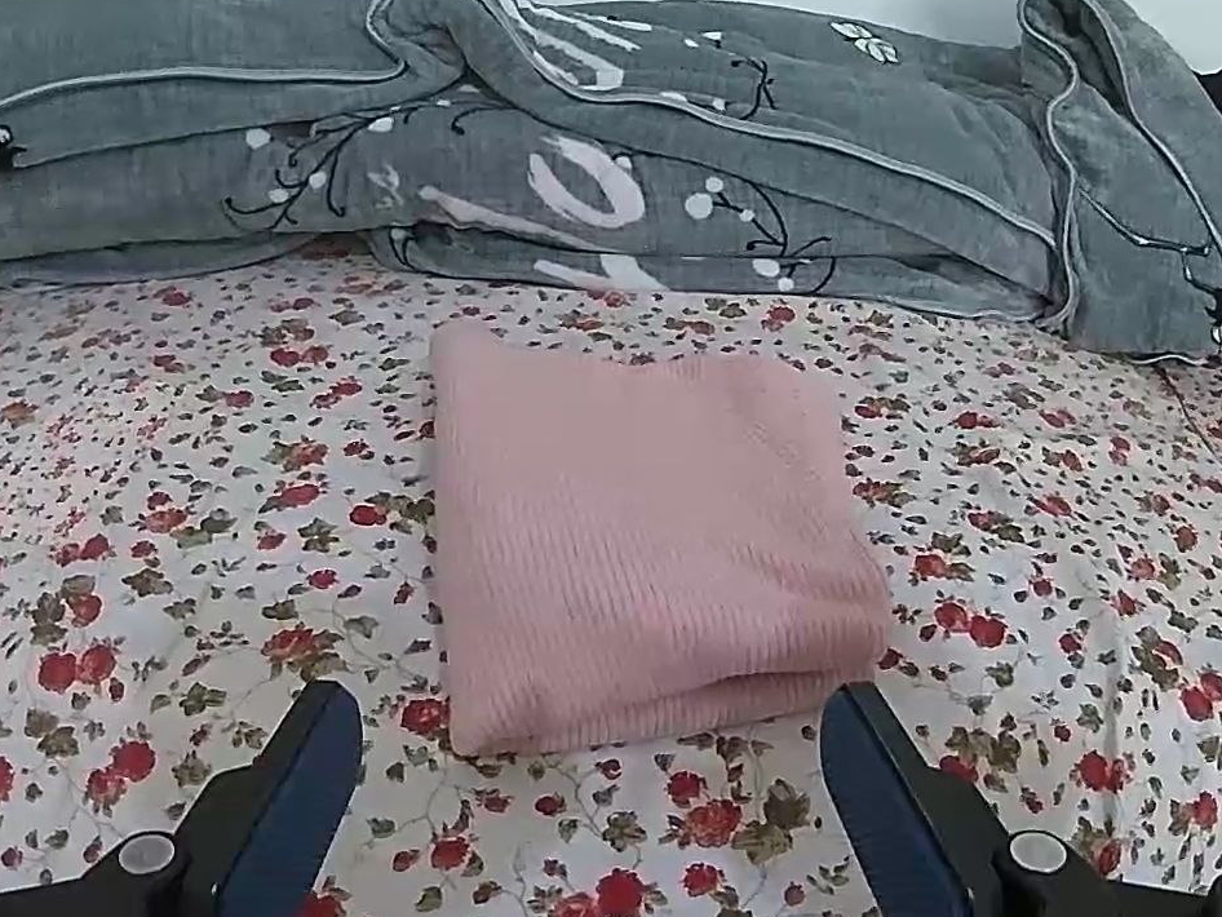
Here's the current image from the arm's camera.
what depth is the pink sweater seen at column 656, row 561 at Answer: 30.7 centimeters
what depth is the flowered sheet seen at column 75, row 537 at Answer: 36.0 centimeters
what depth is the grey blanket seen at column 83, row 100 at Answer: 46.8 centimeters
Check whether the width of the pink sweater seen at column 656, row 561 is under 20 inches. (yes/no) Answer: yes
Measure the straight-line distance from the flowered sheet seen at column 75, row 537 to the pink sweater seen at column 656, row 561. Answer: 30.4 centimeters
